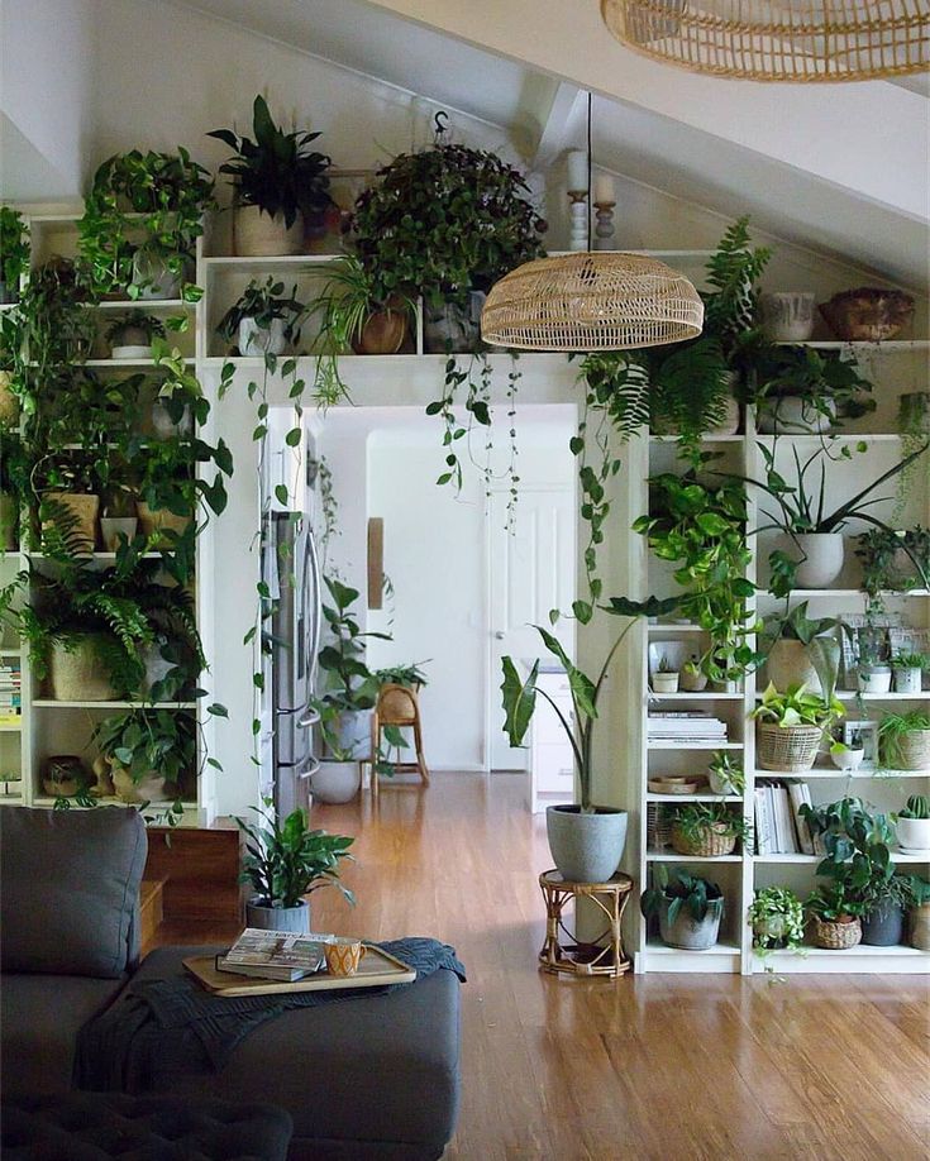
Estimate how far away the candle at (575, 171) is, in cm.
475.4
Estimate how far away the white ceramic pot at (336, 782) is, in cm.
796.5
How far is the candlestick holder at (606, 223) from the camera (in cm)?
481.2
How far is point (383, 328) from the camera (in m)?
4.809
